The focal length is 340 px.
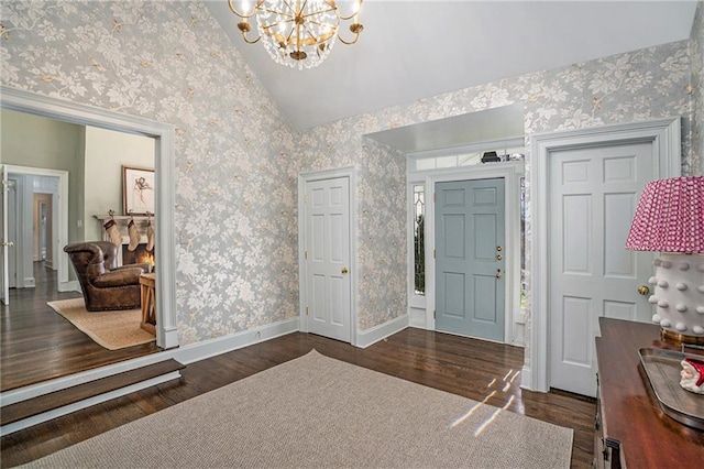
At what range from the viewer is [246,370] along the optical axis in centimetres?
318

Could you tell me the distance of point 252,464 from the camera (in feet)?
6.25

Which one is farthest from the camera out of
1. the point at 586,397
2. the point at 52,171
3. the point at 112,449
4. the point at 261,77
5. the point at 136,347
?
the point at 52,171

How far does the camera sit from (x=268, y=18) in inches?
100

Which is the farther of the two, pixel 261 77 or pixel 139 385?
pixel 261 77

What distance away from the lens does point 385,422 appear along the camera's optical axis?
2.31 m

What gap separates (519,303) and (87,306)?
570 cm

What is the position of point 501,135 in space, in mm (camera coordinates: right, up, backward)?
(1640, 1083, -3748)

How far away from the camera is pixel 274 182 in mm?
4160

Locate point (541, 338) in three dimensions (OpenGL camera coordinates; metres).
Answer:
(1.54, -0.84, -2.76)

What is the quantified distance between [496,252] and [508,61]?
2.08 metres

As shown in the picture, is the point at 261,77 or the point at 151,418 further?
the point at 261,77

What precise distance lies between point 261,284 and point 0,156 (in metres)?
5.50

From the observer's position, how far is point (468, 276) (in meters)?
4.21

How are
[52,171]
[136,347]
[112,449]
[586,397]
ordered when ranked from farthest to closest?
[52,171] → [136,347] → [586,397] → [112,449]

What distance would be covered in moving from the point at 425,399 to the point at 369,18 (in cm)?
311

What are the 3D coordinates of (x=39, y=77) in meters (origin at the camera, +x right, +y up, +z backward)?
(-2.27, 1.14, -2.47)

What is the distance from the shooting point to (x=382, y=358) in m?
3.50

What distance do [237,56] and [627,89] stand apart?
3582mm

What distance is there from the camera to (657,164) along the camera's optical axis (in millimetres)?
2336

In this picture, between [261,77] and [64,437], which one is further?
[261,77]

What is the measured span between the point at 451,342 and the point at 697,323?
278cm

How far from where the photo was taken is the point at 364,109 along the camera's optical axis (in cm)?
371
